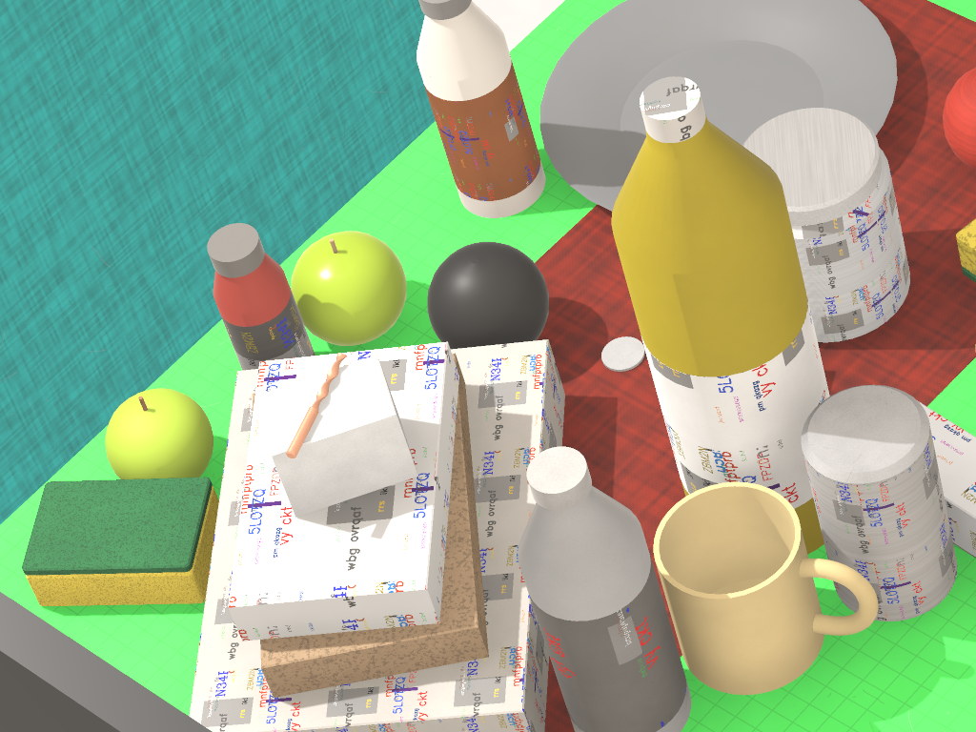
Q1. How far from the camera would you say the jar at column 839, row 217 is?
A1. 2.04 m

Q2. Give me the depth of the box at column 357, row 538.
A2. 1.94 m

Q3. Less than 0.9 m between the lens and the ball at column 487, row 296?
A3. No

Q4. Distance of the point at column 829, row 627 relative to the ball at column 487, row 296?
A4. 0.30 m

